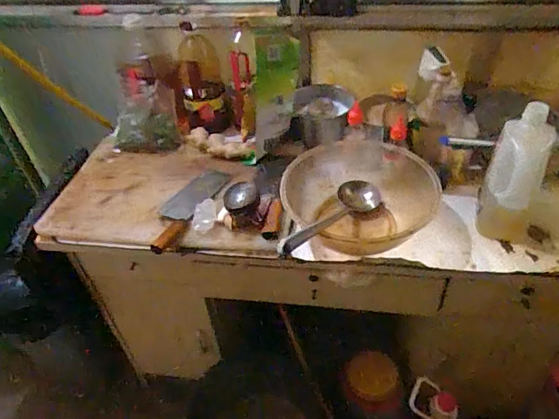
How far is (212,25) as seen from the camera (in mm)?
1052

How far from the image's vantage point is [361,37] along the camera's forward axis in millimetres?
1089

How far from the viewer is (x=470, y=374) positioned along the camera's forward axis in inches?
42.82

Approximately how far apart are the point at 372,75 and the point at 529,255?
631mm

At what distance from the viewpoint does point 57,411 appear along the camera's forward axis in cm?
144.8

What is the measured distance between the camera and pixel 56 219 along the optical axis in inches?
36.18

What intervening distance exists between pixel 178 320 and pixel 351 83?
2.625 feet

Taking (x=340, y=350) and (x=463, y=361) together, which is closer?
(x=463, y=361)

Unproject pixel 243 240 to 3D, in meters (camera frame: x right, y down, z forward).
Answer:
(-0.072, 0.060, 0.856)

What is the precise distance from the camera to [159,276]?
102.3 cm

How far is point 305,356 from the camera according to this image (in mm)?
1230

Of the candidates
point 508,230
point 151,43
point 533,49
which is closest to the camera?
point 508,230

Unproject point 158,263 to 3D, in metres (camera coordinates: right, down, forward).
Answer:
(-0.274, 0.122, 0.984)

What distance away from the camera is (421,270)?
827mm

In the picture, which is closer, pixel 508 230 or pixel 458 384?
pixel 508 230

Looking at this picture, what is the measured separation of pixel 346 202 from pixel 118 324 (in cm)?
76.6

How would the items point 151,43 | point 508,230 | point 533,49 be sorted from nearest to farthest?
1. point 508,230
2. point 533,49
3. point 151,43

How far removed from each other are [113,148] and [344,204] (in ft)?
2.037

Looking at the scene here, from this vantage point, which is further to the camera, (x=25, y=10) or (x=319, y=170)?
(x=25, y=10)

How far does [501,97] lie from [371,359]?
77.4 cm

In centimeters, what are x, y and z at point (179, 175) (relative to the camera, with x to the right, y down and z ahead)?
(-23.9, -8.0, 103.8)

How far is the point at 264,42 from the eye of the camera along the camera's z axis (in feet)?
3.389

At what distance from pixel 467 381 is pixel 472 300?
1.180 feet
